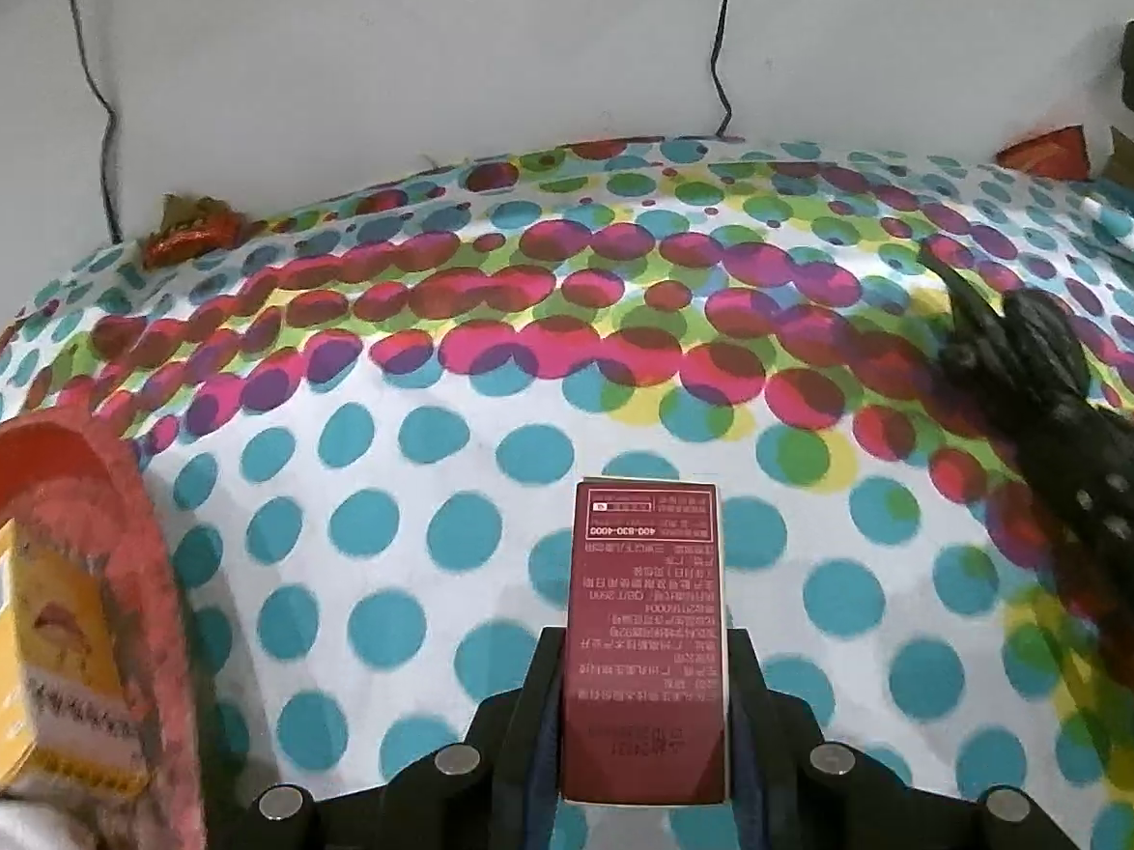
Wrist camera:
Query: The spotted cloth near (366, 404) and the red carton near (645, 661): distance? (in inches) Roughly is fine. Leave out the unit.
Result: 6
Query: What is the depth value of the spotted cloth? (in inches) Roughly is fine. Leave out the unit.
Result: 8
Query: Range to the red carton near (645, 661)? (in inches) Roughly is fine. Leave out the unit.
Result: 4
